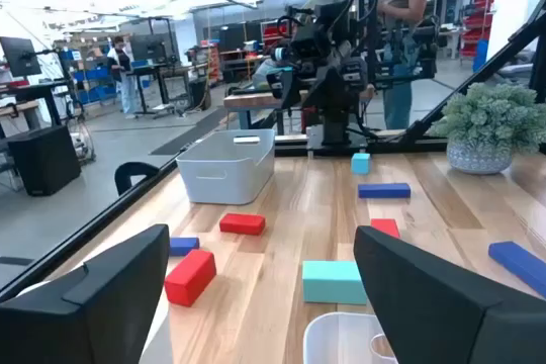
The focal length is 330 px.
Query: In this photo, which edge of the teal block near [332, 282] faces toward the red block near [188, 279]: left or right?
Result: left
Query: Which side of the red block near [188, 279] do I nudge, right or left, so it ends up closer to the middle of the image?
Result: left
